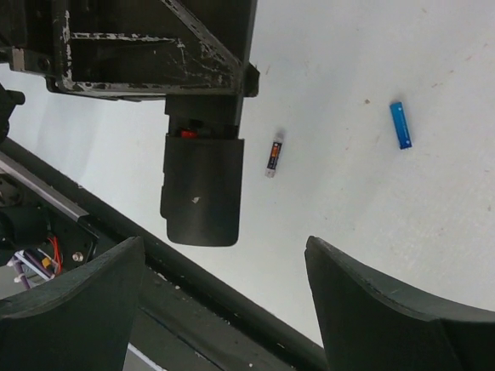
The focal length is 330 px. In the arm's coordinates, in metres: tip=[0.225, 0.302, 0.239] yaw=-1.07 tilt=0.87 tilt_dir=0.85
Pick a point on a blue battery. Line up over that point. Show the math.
Blue battery: pixel (397, 110)
Spot straight below the gripper: (244, 234)
Error right in the picture ≈ 0.086 m
Error up in the picture ≈ 0.090 m
Picture right, in the arm's axes = (cos(yaw), sin(yaw)) = (cos(-1.07), sin(-1.07)) = (0.480, -0.877)
Picture up, in the arm's axes = (-sin(yaw), cos(yaw)) = (0.877, 0.480)
Move = error right × picture right + error up × picture up = 0.086 × (0.480, -0.877) + 0.090 × (0.877, 0.480) = (0.120, -0.032) m
New position = tip + move = (0.225, 0.302) + (0.120, -0.032) = (0.345, 0.270) m
Distance to move = √(0.120² + (-0.032)²) = 0.124 m
Lined up before moving (within 0.02 m)? 0.124 ≥ 0.02, so no
